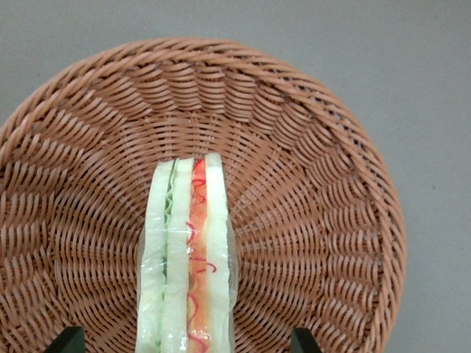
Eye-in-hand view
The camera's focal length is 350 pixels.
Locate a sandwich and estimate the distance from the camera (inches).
column 184, row 289, 7 inches
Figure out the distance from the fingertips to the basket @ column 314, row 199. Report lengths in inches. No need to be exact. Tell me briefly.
approx 6 inches
